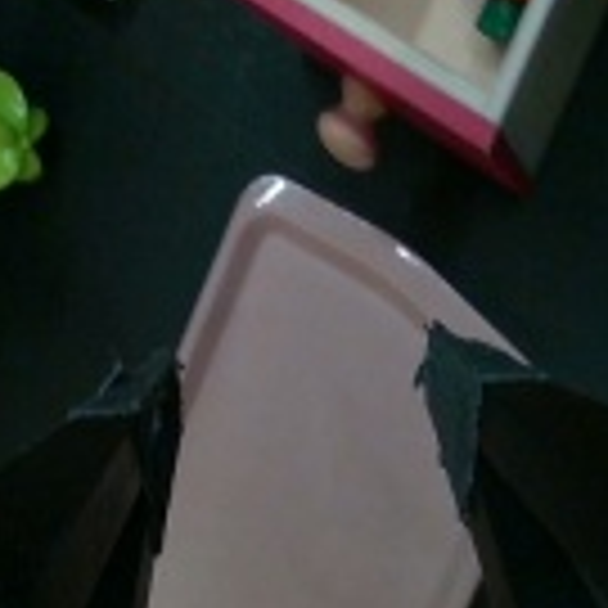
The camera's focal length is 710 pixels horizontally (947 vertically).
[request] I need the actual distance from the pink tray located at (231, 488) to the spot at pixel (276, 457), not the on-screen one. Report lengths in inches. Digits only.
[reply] 1.2
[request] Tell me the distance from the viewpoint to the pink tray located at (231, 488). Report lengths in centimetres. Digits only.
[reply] 38.9
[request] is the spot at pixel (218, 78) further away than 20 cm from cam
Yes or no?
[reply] Yes.
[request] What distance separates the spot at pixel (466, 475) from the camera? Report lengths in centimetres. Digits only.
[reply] 12.9
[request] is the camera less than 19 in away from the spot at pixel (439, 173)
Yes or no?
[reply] Yes.
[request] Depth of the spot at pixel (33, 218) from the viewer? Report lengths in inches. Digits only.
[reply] 17.5
